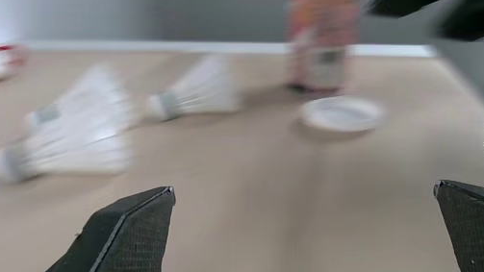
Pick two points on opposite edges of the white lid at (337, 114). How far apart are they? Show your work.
Actual size ≈ 8.2 cm
Opposite edges: (301, 114), (383, 114)
Size in the image = 383 - 301 = 82 px
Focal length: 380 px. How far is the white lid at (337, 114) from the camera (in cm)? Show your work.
Distance from the camera = focal length * actual size / size in the image = 380 * 8.2 / 82 = 38.0 cm
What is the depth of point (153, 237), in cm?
8.7
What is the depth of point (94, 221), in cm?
7.3
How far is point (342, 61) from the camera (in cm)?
43.1
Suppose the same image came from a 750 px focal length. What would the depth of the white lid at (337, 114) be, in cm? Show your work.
Distance from the camera = focal length * actual size / size in the image = 750 * 8.2 / 82 = 75.0 cm
